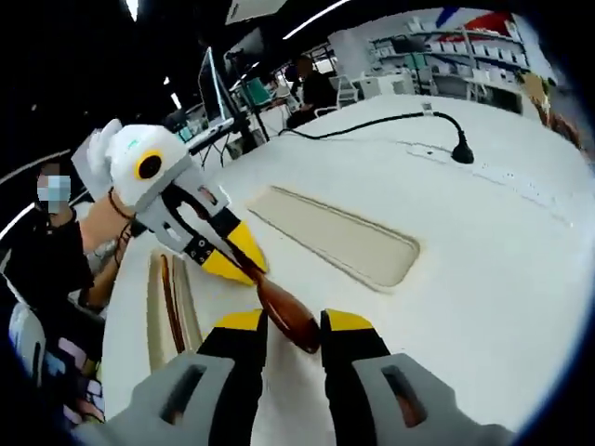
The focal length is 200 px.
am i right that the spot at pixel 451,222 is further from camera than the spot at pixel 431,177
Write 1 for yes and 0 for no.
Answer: 0
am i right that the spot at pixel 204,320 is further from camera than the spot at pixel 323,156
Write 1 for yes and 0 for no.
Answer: 0
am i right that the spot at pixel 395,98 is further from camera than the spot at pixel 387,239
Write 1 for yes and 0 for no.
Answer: 1
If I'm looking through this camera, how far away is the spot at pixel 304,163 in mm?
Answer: 342 mm
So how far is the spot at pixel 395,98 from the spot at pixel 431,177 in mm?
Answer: 670 mm
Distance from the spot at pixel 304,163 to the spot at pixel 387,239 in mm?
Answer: 232 mm
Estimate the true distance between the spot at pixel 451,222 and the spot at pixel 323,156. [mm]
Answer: 252 mm
